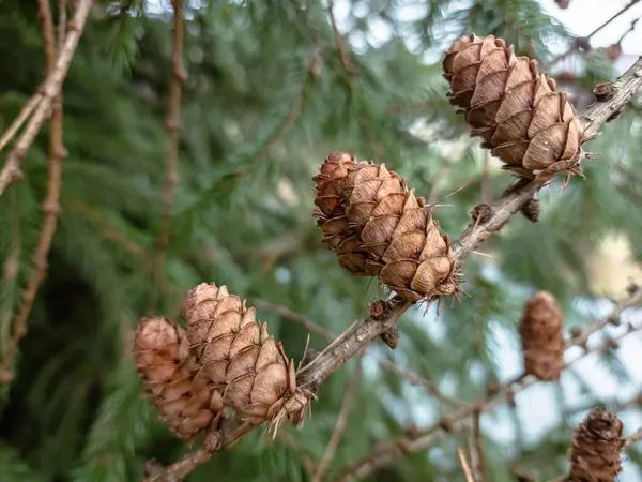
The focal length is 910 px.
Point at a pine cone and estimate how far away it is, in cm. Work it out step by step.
Position in the image: (514, 107)
Opposite edges: (454, 43), (575, 172)
Span in the image = √((575 − 454)² + (172 − 43)²) = 177 px
Real span ≈ 3.2 cm
Distance from the camera = focal length × real span ÷ span in the image = 910 × 3.2 ÷ 177 = 16.5 cm
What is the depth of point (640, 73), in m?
0.17
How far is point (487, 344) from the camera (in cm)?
24.1
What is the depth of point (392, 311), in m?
0.16
